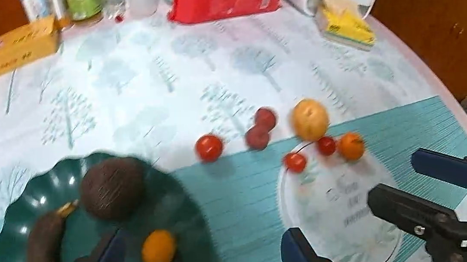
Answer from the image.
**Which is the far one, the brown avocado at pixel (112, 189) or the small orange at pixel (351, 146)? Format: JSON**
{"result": "small orange"}

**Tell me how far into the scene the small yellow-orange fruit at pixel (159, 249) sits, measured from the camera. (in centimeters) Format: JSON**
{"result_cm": 23}

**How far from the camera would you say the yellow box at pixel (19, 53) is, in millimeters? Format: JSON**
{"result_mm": 400}

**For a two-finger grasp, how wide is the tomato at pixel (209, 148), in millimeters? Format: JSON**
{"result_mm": 35}

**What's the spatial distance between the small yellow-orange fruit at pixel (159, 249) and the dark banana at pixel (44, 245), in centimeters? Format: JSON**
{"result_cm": 12}

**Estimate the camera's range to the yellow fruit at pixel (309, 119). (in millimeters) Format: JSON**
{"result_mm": 314}

